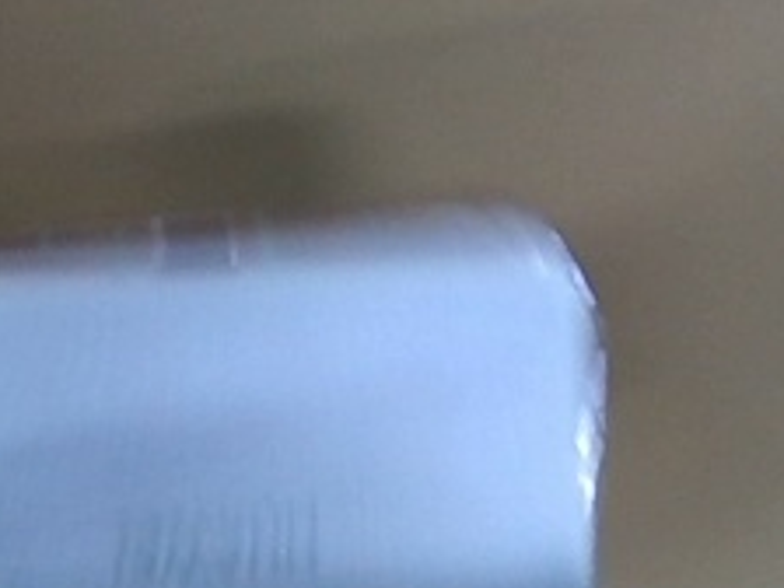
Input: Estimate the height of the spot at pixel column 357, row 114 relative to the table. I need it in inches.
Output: It's 0.0 in up.
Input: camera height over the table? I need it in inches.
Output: It's 6.7 in up.
